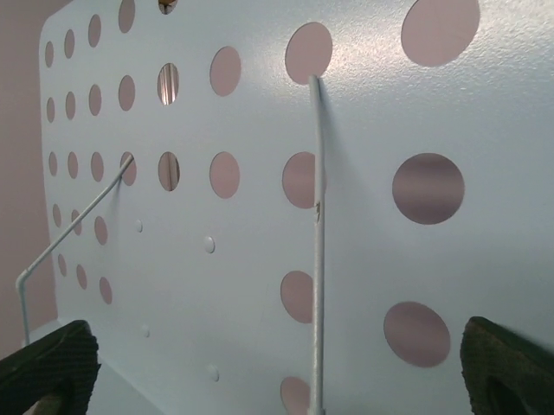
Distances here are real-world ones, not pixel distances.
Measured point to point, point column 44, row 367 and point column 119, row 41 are 19 cm apart.
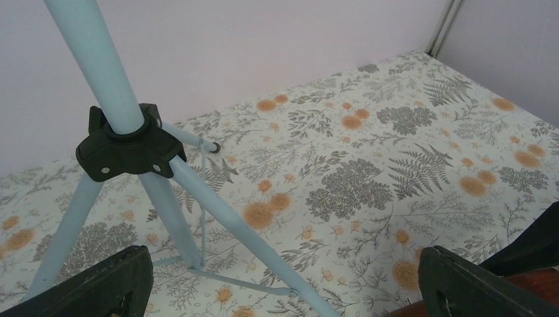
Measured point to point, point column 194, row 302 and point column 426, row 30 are 83 cm apart.
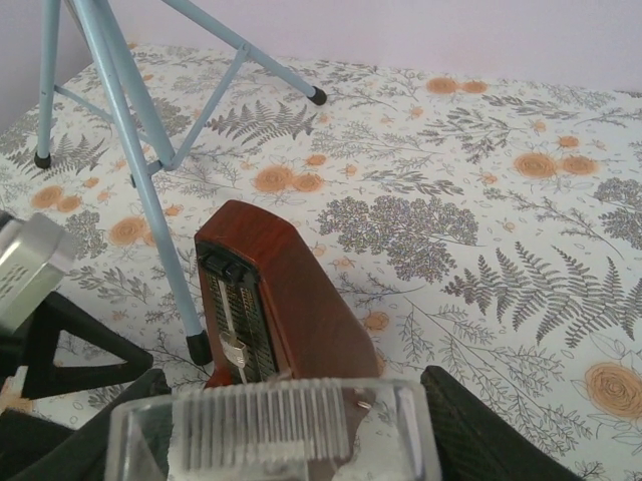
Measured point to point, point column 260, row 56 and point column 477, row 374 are 38 cm apart.
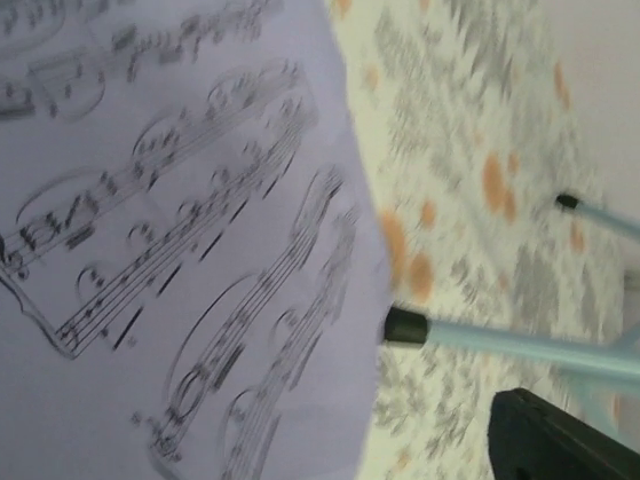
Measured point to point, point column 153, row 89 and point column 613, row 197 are 81 cm apart.
